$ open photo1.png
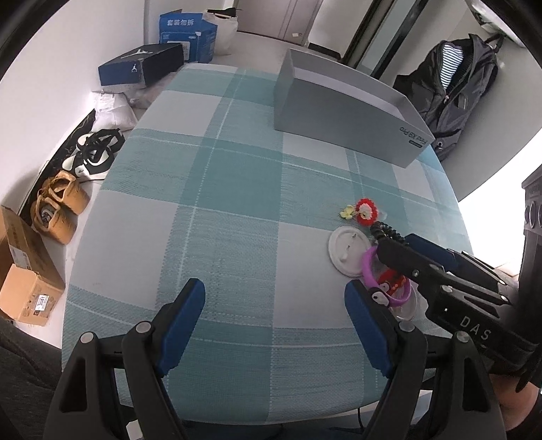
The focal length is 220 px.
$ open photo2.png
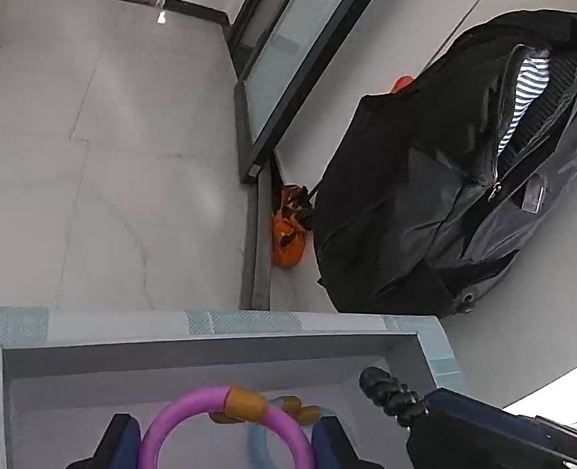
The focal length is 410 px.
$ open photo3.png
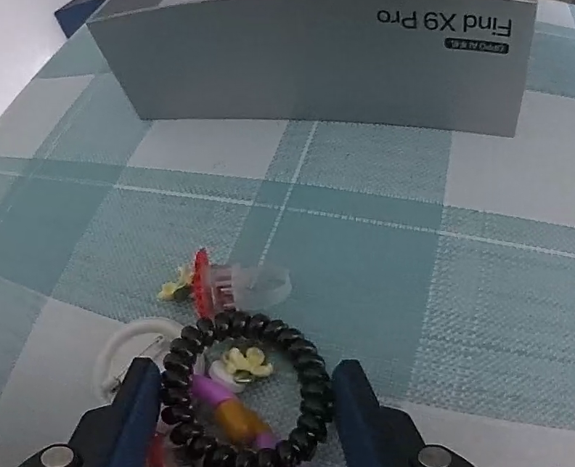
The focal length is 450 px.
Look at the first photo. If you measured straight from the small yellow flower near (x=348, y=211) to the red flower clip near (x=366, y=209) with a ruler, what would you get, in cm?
1.6 centimetres
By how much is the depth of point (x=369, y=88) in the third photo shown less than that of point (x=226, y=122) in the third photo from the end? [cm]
2.6 centimetres
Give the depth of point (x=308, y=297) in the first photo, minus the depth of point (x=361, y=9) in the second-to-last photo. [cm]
-59.6 centimetres
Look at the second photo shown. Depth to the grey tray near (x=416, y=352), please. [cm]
18.8 centimetres
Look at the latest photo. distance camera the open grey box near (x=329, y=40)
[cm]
15.3 centimetres
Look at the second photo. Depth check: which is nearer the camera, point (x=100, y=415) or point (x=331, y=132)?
point (x=100, y=415)
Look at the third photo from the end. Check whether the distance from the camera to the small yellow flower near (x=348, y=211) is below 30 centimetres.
yep
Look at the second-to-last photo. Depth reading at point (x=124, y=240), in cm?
76.0 centimetres
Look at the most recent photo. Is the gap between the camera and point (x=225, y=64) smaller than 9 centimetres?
nope
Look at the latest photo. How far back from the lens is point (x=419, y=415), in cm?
11.6 centimetres
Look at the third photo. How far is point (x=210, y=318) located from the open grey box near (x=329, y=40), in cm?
10.6 centimetres
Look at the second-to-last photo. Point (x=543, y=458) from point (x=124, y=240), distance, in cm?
78.4 centimetres
